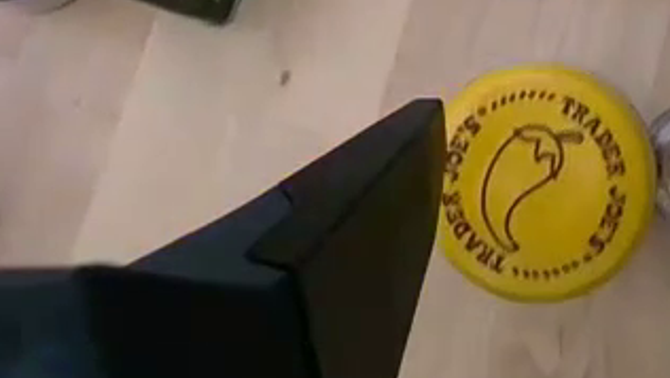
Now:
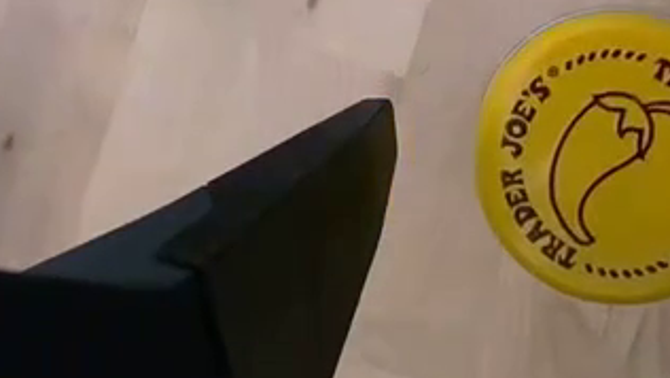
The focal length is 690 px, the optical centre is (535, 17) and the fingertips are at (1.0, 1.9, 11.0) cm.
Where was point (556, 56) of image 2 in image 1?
[484, 98]
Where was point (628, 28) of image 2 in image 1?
[542, 74]
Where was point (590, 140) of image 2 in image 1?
[512, 165]
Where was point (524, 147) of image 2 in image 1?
[460, 173]
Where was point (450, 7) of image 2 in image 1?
[409, 77]
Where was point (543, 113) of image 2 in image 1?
[475, 145]
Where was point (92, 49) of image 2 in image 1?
[79, 130]
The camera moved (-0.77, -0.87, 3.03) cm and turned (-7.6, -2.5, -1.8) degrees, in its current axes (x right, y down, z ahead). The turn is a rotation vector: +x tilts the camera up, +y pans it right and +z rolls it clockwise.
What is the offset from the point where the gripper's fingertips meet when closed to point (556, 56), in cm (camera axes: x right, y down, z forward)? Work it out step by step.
Same point in image 1: (484, 98)
Lens distortion: small
Without the rotation = (484, 98) rotated by (7.6, 2.5, 1.8) degrees = (513, 5)
Disparity in y = 5 - 56 = -51 px
Pixels from centre = 5 - 17 = -12 px
Depth = (focal length * move down - pixels from centre * move ahead) / disparity = (690 * (-0.87) - (-12) * 3.03) / (-51) = (-600.3 - (-36.36)) / (-51) = -563.94 / (-51) = 11.1 cm
Right of the camera = (x - centre x) * depth / focal length = (556 - 535) * 11.1 / 690 = 0.3 cm
Down from the camera = (y - centre y) * depth / focal length = (56 - 17) * 11.1 / 690 = 0.6 cm
Offset = (right, down, depth) - fingertips = (0.3, 0.6, 11.1) - (1.0, 1.9, 11.0) = (-0.7, -1.3, 0.1) cm
Would closing now pinch that exact spot? maybe
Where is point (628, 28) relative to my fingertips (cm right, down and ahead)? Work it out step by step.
Same point in image 1: (542, 74)
Lens distortion: small
Without the rotation = (542, 74) rotated by (7.6, 2.5, 1.8) degrees = (572, -17)
Disparity in x = 572 - 628 = -56 px
Pixels from centre = 572 - 535 = 37 px
Depth = (focal length * move right - pixels from centre * move ahead) / disparity = (690 * (-0.77) - 37 * 3.03) / (-56) = (-531.3 - 112.11) / (-56) = -643.41 / (-56) = 11.5 cm
Right of the camera = (x - centre x) * depth / focal length = (628 - 535) * 11.5 / 690 = 1.6 cm
Down from the camera = (y - centre y) * depth / focal length = (28 - 17) * 11.5 / 690 = 0.2 cm
Offset = (right, down, depth) - fingertips = (1.6, 0.2, 11.5) - (1.0, 1.9, 11.0) = (0.6, -1.7, 0.5) cm
Would closing now pinch that exact spot? maybe
